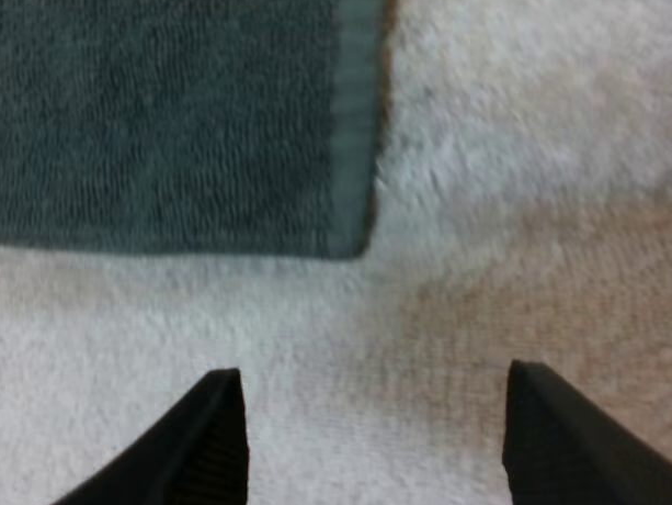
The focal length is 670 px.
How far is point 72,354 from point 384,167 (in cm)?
13.2

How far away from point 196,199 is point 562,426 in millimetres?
149

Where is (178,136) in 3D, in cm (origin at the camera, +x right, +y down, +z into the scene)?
(-5.1, -3.7, 21.6)

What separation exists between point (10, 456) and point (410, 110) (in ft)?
0.645

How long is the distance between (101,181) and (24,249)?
0.043 m

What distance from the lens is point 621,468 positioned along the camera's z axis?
0.080 m

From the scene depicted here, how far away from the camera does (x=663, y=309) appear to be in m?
0.177

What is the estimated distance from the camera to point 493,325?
0.627 feet

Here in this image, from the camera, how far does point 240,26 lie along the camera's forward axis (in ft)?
0.675

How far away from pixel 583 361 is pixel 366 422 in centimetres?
6.6

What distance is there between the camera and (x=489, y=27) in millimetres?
185

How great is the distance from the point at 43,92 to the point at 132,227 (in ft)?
0.188

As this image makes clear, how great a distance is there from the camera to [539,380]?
108mm

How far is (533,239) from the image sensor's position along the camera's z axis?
0.186 m

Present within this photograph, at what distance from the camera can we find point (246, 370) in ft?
0.716

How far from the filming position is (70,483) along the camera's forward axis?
0.246 m

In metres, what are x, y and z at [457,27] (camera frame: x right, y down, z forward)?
(0.034, -0.063, 0.188)

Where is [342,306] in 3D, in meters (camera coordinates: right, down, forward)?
(0.002, 0.017, 0.205)
